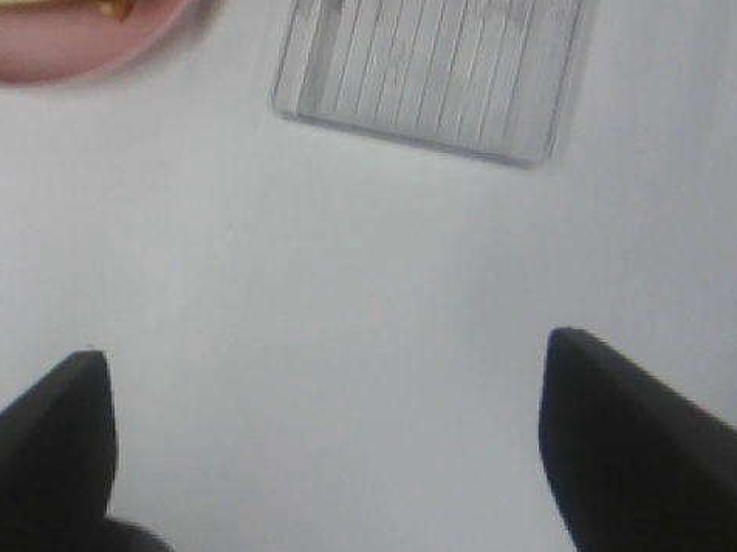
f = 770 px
Query: How far is the pink plate seen at (x=59, y=44) laterally from where the fingertips are?
Result: Close to 5.1 in left.
Query: Along the line the hand is pointing, how far ahead of the fingertips does the pink plate seen at (x=59, y=44) lie?
Result: About 12.4 in.
